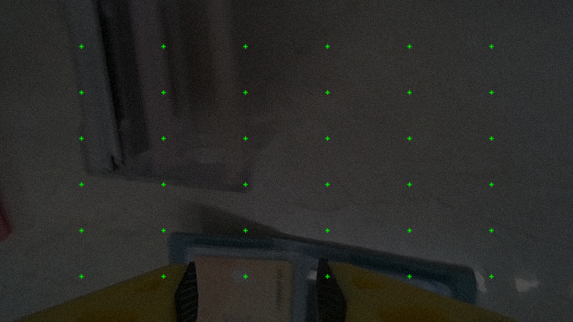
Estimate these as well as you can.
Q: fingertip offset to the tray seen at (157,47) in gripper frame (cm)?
Left: 3.8cm, up: 3.2cm, forward: 8.9cm

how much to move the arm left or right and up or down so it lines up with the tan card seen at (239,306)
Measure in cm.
Left: 0.7cm, down: 10.6cm

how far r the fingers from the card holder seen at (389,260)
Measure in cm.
Around 13.0cm

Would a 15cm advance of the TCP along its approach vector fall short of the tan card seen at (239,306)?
No

